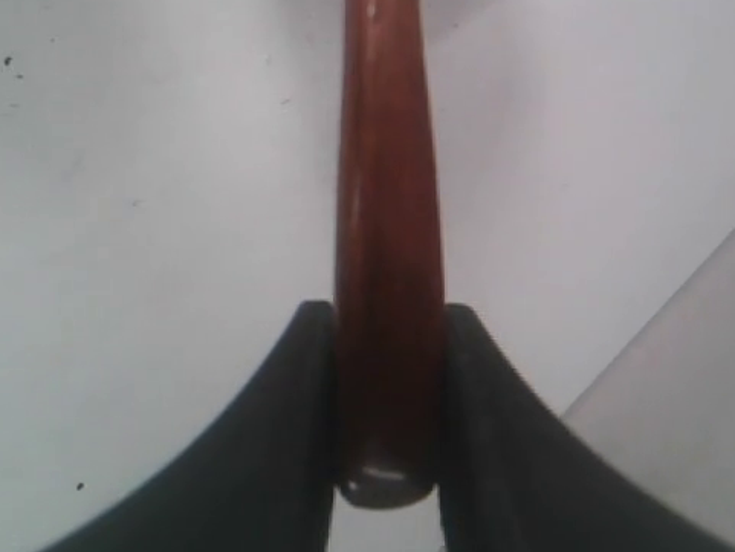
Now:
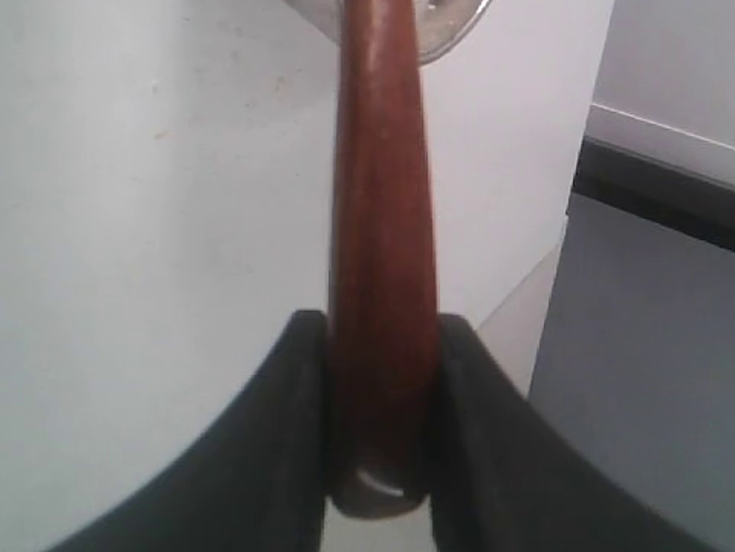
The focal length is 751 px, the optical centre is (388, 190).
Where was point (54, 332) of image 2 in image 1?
[233, 282]
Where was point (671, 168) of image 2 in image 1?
out of view
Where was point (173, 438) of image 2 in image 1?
hidden
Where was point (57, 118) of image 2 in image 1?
[183, 105]
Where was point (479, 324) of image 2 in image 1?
[731, 229]
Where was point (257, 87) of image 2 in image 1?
hidden
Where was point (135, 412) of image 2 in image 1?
hidden
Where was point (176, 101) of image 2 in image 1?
[291, 67]
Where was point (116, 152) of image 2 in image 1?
[246, 123]
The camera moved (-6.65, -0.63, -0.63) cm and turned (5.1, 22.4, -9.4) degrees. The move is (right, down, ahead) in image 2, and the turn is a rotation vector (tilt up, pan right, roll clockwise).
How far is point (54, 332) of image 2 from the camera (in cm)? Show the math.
In image 1: (233, 282)
Lens distortion: small
With the camera's turn undone = (233, 282) rotated by (-5.1, -22.4, 9.4) degrees = (-147, 316)
Shift in x = -147 - 54 = -201 px
Pixels from centre = -147 - 388 = -535 px
Depth = (focal length · move right - pixels from centre · move ahead) / shift = (751 · (-6.65) - (-535) · (-0.63)) / (-201) = (-4994.15 - 337.05) / (-201) = -5331.2 / (-201) = 26.5 cm
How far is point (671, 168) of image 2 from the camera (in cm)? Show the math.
In image 1: out of view, so can't triangulate
Estimated depth ≈ 103.8 cm
